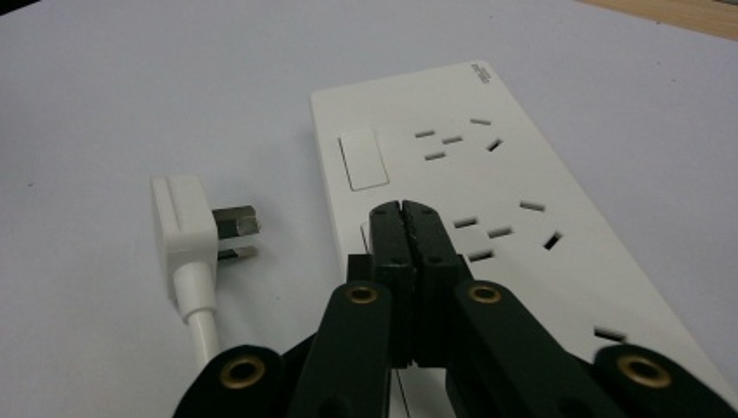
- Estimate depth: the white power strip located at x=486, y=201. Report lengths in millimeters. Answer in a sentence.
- In this image, the depth of the white power strip located at x=486, y=201 is roughly 126 mm.
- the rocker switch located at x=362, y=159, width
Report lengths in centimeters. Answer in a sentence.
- The rocker switch located at x=362, y=159 is roughly 1.3 cm across.
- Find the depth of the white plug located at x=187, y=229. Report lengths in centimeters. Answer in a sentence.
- The z-distance from the camera to the white plug located at x=187, y=229 is 11.7 cm.
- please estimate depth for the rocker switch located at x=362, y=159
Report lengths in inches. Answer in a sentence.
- The estimated depth of the rocker switch located at x=362, y=159 from the camera is 5.6 in.
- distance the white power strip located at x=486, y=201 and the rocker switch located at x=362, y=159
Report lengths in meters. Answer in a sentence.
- The segment joining the white power strip located at x=486, y=201 and the rocker switch located at x=362, y=159 has a length of 0.047 m.
